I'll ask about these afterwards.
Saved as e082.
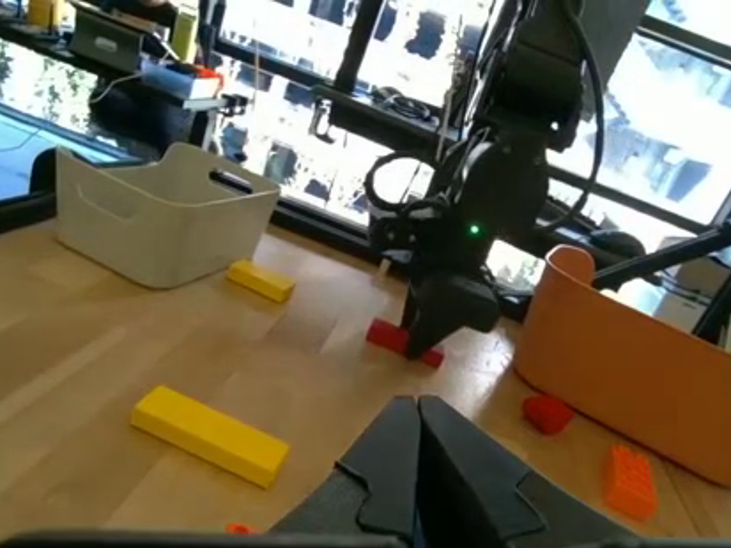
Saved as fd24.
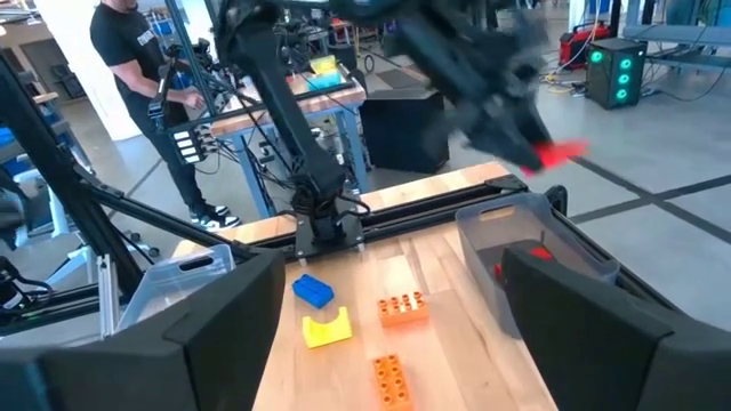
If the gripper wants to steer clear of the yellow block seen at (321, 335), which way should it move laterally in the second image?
Right.
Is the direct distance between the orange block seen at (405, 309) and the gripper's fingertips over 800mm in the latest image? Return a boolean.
False
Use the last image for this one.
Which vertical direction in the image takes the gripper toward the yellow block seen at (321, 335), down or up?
Down.
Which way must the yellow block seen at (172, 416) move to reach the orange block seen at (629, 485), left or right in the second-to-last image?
Right.
